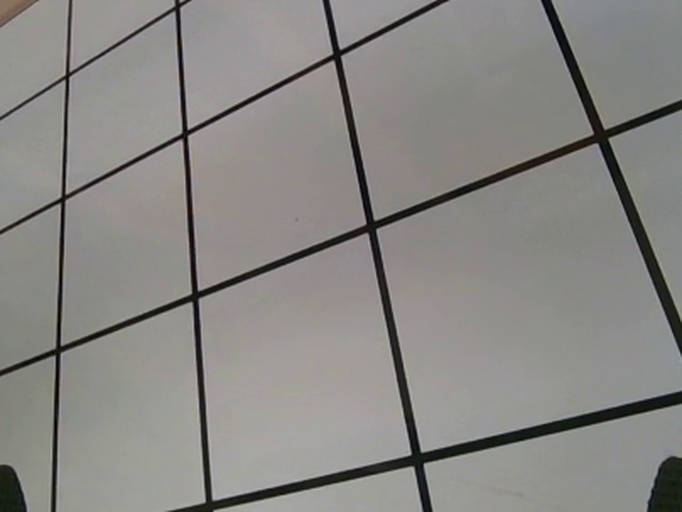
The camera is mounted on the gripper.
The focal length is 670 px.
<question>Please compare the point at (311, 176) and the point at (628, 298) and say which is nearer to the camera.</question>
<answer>Should be the point at (628, 298).</answer>
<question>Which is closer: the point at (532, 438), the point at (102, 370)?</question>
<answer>Looks like the point at (532, 438).</answer>
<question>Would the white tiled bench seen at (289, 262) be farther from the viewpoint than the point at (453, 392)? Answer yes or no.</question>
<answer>yes</answer>
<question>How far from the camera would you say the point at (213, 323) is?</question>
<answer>32 cm, roughly.</answer>
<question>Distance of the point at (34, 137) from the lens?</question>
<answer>Its depth is about 45 cm.</answer>
